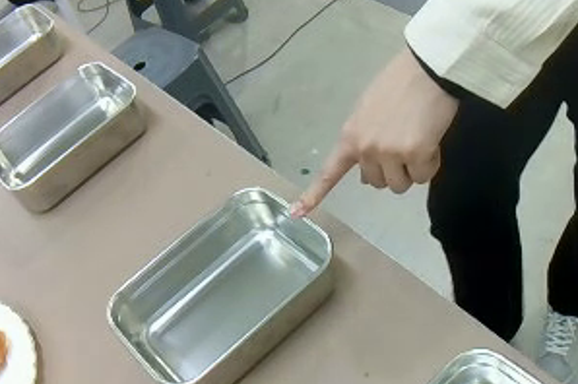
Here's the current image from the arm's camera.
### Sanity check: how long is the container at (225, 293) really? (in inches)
About 7.5 inches.

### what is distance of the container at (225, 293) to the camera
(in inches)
Estimated at 24.9 inches.

